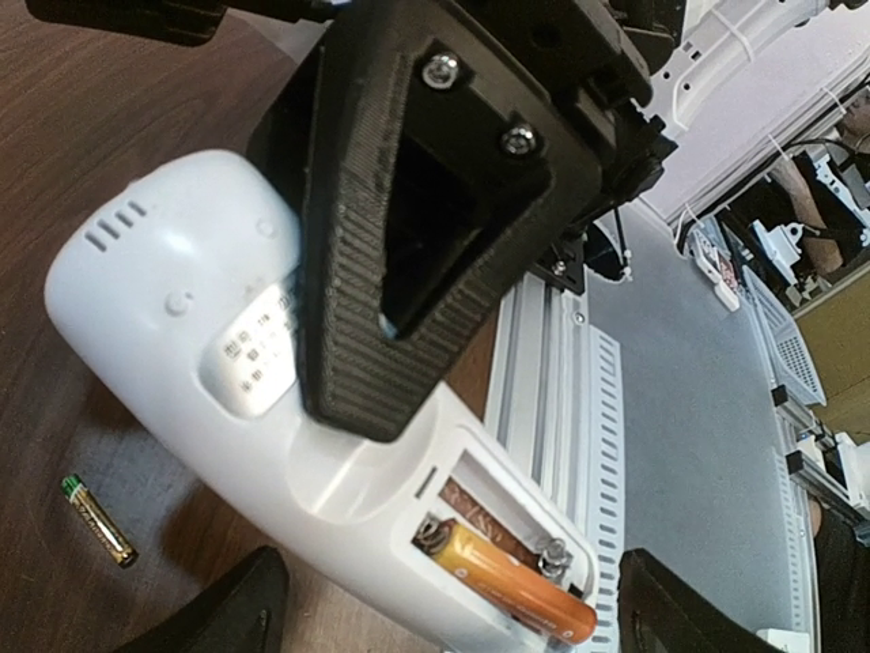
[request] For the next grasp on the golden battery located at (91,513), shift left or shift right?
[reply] left
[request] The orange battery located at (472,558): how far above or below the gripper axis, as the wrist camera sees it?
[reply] up: 1.8 cm
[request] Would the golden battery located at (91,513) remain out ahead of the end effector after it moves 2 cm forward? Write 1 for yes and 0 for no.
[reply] 1
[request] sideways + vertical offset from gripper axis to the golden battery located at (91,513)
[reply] left: 14.6 cm, down: 3.4 cm
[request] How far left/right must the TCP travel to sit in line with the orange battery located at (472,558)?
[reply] right: 0.4 cm
